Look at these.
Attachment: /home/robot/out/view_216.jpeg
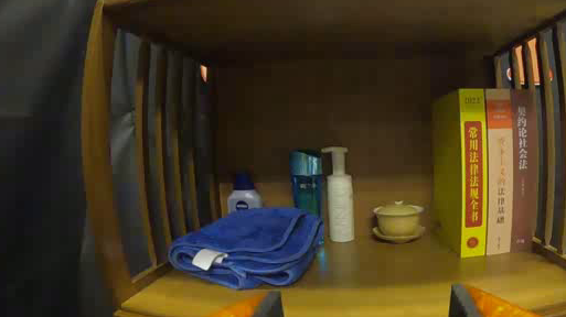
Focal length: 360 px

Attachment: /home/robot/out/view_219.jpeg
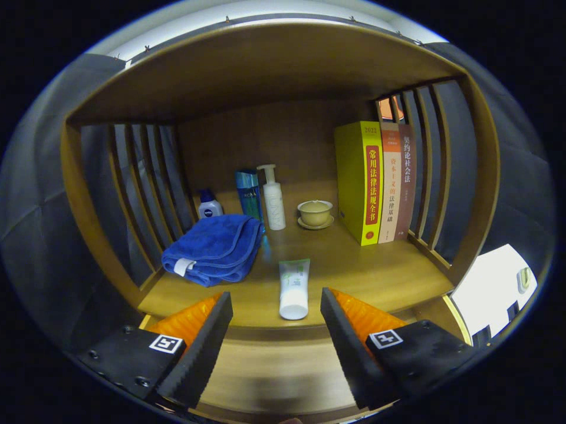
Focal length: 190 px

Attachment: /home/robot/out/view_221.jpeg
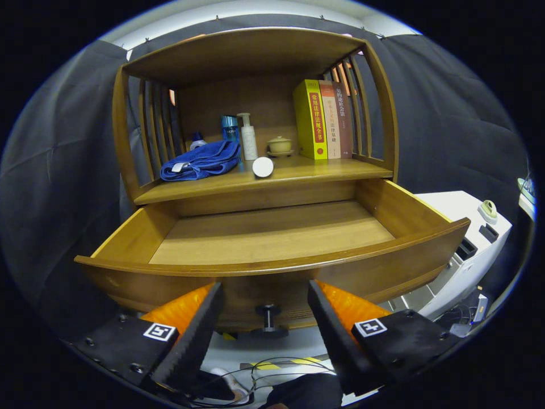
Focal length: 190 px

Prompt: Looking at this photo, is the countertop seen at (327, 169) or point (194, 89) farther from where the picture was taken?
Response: Point (194, 89).

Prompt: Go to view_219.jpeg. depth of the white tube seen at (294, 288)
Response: Roughly 243 mm.

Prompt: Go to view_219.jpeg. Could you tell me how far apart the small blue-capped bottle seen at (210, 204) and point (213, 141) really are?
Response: Looks like 194 mm.

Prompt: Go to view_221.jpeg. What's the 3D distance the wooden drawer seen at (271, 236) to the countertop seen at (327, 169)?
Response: Straight line: 201 mm.

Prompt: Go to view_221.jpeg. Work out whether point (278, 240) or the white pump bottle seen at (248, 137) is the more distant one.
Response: It would be the white pump bottle seen at (248, 137).

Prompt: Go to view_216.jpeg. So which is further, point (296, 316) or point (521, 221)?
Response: Point (521, 221) is the more distant one.

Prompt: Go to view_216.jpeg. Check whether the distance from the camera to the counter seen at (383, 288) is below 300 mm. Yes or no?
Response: No

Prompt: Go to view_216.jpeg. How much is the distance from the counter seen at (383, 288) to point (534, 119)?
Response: Looks like 370 mm.

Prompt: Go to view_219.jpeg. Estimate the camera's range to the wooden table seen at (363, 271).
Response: I'd say 300 mm.

